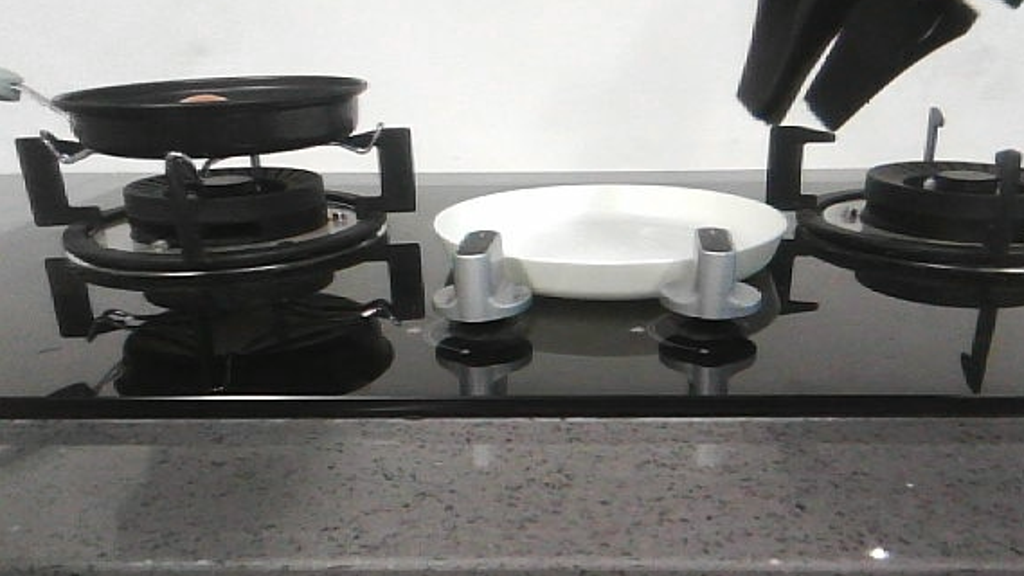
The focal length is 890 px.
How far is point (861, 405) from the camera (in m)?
0.31
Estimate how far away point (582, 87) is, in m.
0.76
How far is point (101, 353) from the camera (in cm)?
86.1
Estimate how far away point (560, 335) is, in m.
0.40
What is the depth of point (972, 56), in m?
0.75
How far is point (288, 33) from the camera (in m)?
0.75
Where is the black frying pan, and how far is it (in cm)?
(195, 116), 43.3 cm
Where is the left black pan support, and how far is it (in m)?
(44, 157), 0.501 m
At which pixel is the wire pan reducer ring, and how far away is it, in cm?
(373, 141), 51.7 cm
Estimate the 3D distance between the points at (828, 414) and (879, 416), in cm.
1.8
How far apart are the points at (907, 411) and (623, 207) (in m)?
0.28
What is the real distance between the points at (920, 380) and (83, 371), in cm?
81.7
